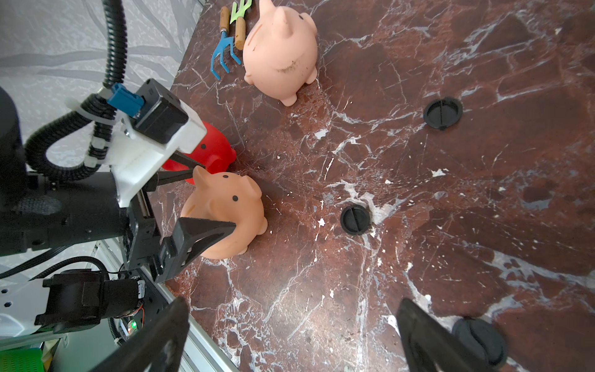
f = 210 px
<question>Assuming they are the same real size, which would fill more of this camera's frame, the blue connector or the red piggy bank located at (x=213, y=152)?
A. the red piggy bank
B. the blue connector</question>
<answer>B</answer>
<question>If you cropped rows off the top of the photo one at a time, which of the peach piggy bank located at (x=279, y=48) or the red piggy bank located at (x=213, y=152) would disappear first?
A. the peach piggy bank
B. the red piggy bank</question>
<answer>A</answer>
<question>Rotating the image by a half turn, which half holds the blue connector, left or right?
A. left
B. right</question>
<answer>B</answer>
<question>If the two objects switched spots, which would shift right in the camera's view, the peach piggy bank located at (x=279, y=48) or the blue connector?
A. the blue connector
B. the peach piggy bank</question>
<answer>A</answer>
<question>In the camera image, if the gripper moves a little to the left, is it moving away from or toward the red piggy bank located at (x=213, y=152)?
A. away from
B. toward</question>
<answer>B</answer>
